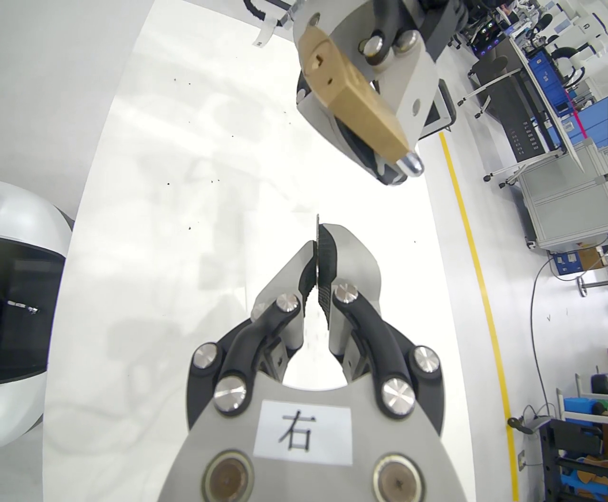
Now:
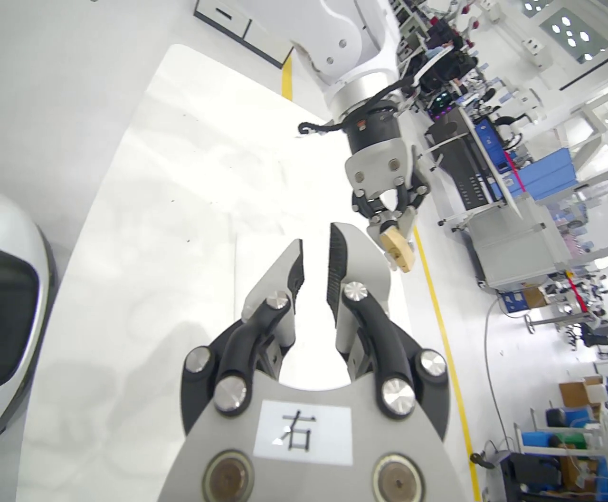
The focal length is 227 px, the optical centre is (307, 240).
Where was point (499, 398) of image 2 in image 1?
[542, 364]
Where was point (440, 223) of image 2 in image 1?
[486, 178]
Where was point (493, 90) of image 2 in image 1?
[549, 16]
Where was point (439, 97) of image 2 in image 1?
[484, 28]
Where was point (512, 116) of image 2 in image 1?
[572, 46]
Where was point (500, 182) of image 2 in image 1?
[560, 127]
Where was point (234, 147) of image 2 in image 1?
[235, 109]
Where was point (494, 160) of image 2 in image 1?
[552, 100]
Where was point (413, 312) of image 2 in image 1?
[451, 276]
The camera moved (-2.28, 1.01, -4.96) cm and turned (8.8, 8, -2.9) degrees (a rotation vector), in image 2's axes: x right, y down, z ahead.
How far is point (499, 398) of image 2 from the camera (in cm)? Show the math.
Match in image 1: (542, 364)
Lens distortion: too large to triangulate
Depth by eye ≈ 199.3 cm
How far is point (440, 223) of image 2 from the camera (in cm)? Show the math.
Match in image 1: (486, 178)
Lens distortion: too large to triangulate
Depth by eye ≈ 262.5 cm
